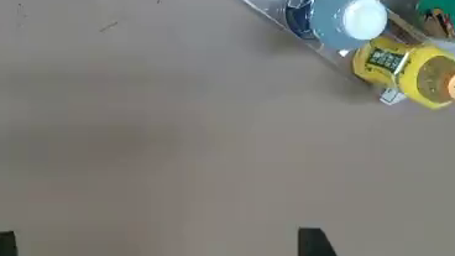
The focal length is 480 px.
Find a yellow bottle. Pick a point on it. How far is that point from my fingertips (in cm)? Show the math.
Where the fingertips would meet: at (162, 232), depth ≈ 15.6 cm
Yellow bottle: at (432, 78), depth ≈ 48.4 cm
Ahead = object depth − fingertip depth = 48.4 − 15.6 = 32.8 cm
Right of the fingertips ≈ 25.6 cm
Down from the fingertips ≈ -4.1 cm
Total distance = √(ahead² + right² + down²) = √(32.8² + 25.6² + (-4.1)²) = 41.8 cm
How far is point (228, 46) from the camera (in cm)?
66.8
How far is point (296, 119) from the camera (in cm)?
68.2
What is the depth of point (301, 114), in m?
0.681
